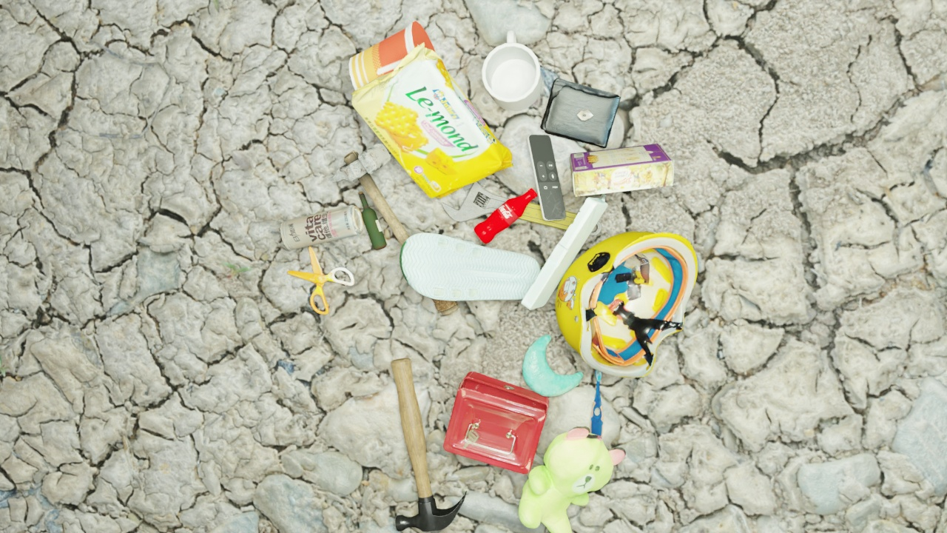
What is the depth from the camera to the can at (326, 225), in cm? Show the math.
Edge pixels: (280, 237), (362, 217)
True size across the view ≈ 14.7 cm
Apparent size = √((362 − 280)² + (237 − 217)²) = 84 px
Focal length ≈ 680 px
Depth = focal length × true size / apparent size = 680 × 14.7 / 84 = 119.0 cm
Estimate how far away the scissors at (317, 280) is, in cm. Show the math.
Edge pixels: (308, 246), (352, 286)
True size across the view ≈ 10.6 cm
Apparent size = √((352 − 308)² + (286 − 246)²) = 59 px
Depth = focal length × true size / apparent size = 680 × 10.6 / 59 = 122.2 cm
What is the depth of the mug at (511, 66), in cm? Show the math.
Edge pixels: (489, 53), (537, 100)
True size across the view ≈ 11.0 cm
Apparent size = √((537 − 489)² + (100 − 53)²) = 67 px
Depth = focal length × true size / apparent size = 680 × 11.0 / 67 = 111.6 cm
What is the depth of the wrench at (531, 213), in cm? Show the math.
Edge pixels: (441, 203), (575, 214)
True size across the view ≈ 22.8 cm
Apparent size = √((575 − 441)² + (214 − 203)²) = 134 px
Depth = focal length × true size / apparent size = 680 × 22.8 / 134 = 115.7 cm
